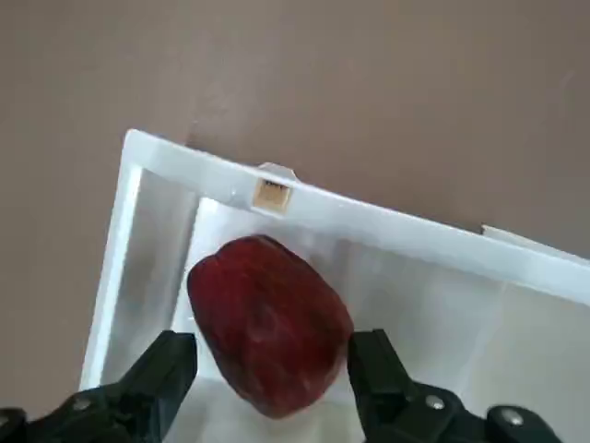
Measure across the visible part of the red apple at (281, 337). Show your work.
Real size: about 7.8 cm
Opposite edges: (221, 247), (321, 396)
Size in pixels = sqrt((321 - 221)^2 + (396 - 247)^2) = 179 px
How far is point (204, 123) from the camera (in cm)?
19.8
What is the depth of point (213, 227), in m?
0.21
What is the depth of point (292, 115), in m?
0.20
